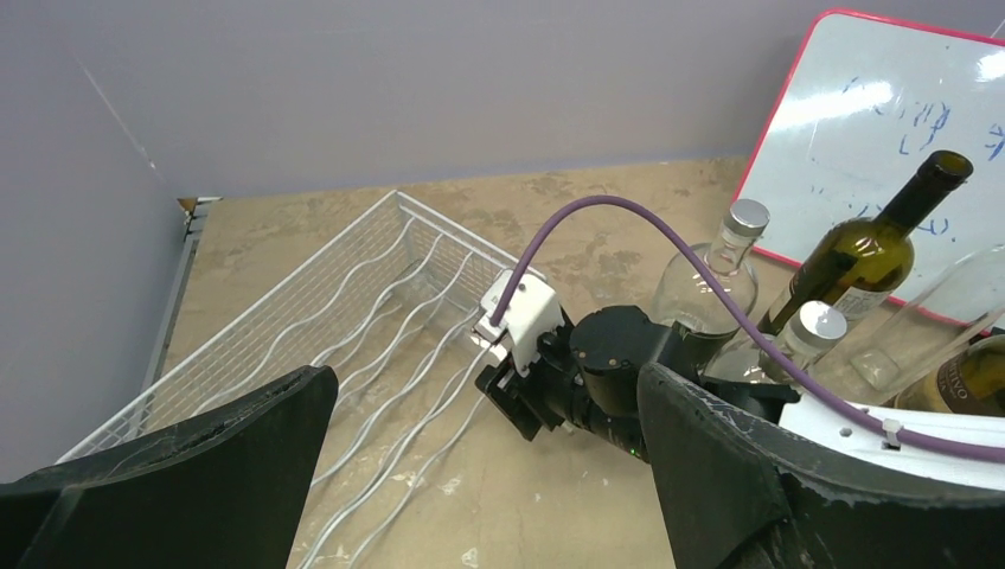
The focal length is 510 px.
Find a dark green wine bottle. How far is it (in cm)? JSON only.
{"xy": [859, 261], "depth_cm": 44.0}
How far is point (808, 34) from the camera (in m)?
0.612
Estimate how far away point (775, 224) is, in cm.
66.3
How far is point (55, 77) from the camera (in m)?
0.539
